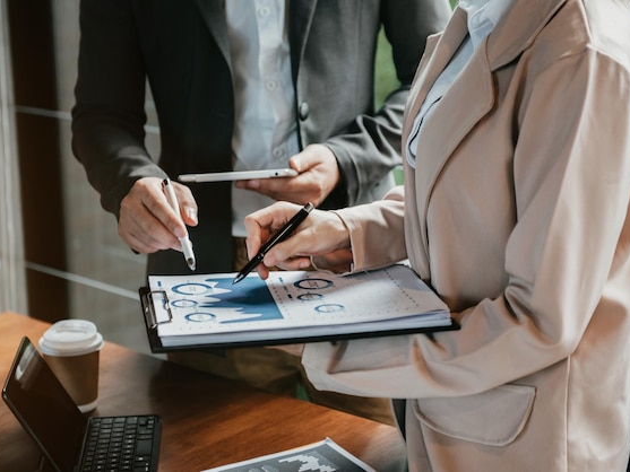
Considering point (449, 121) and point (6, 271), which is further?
point (6, 271)

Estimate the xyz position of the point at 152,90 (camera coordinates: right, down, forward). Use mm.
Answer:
(-352, -314, 1944)

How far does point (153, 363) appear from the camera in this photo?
5.29 feet

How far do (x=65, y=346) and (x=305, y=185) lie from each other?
548 millimetres

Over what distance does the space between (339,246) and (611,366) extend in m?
0.43

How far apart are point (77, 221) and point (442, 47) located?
5.98 ft

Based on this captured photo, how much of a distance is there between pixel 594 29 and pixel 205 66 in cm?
105

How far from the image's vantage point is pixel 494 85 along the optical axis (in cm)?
100

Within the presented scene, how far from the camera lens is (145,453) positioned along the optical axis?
4.20ft

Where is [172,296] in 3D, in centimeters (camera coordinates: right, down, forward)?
(-18, 8, 112)

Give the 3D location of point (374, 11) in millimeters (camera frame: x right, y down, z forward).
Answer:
(120, -451, 1801)

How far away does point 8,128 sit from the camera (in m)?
2.82

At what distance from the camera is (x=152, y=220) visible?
1543 millimetres

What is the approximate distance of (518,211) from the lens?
0.97m

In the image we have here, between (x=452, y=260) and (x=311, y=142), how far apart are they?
79cm

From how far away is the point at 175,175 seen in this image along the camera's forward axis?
1923mm

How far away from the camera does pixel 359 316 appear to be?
1.05 m

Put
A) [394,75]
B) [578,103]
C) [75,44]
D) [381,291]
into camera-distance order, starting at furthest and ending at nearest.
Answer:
[75,44] > [394,75] > [381,291] > [578,103]

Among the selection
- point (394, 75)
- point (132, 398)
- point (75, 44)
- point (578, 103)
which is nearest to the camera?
point (578, 103)

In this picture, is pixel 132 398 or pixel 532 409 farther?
pixel 132 398

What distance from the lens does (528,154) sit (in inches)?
36.8

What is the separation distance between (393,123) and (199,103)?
404 mm
